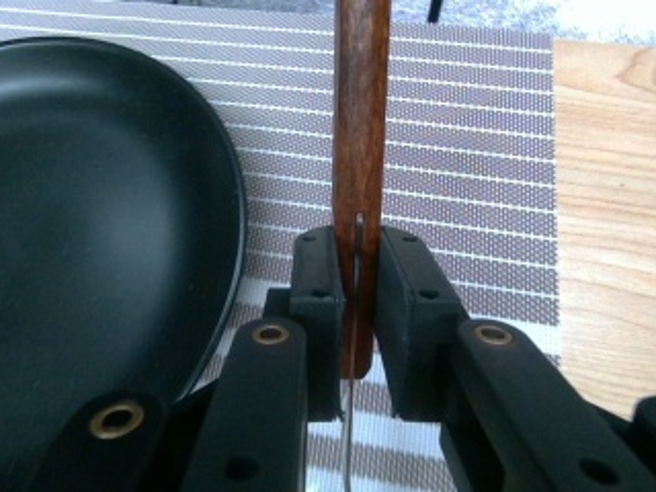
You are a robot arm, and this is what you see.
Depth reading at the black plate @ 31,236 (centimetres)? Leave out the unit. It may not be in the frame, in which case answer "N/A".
19.0

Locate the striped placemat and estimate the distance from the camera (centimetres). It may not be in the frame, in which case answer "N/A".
472,132, 20.7 cm

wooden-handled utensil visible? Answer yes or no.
yes

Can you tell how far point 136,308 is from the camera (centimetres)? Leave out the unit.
17.6

